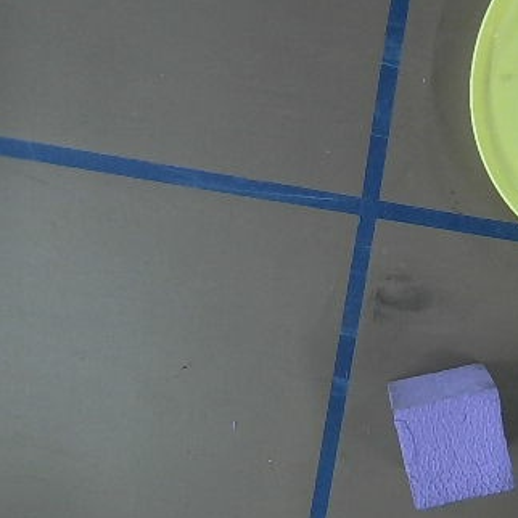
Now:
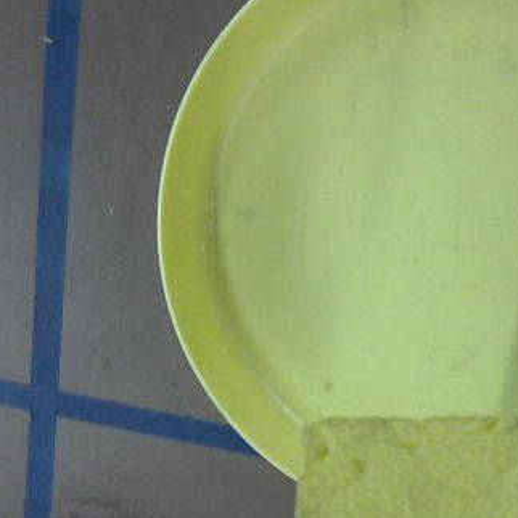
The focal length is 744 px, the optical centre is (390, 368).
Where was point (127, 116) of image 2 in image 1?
[438, 22]
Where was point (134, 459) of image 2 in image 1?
[423, 246]
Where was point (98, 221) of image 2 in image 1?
[415, 87]
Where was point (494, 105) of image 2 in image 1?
out of view
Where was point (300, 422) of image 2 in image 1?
out of view
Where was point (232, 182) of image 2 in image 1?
[500, 58]
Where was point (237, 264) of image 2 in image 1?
[500, 109]
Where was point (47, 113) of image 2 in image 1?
[390, 21]
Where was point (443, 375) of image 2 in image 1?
out of view
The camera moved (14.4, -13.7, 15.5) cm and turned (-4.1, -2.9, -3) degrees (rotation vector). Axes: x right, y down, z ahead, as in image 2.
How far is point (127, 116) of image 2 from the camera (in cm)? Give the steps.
Same point in image 1: (438, 22)
Lens distortion: small
Corrected for the turn = (438, 22) rotated by (4.1, 2.9, 3) degrees = (499, -43)
Shift in x = 499 − 127 = 372 px
Pixels from centre = 499 − 390 = 109 px
Depth = (focal length × move right − pixels from centre × move ahead) ÷ shift = (744 × 14.4 − 109 × 15.5) ÷ 372 = (10713.6 − 1689.5) ÷ 372 = 9024.1 ÷ 372 = 24.3 cm
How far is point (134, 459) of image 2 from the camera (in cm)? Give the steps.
Same point in image 1: (423, 246)
Lens distortion: small
Corrected for the turn = (423, 246) rotated by (4.1, 2.9, 3) degrees = (469, 193)
Shift in x = 469 − 134 = 335 px
Pixels from centre = 469 − 390 = 79 px
Depth = (focal length × move right − pixels from centre × move ahead) ÷ shift = (744 × 14.4 − 79 × 15.5) ÷ 335 = (10713.6 − 1224.5) ÷ 335 = 9489.1 ÷ 335 = 28.3 cm
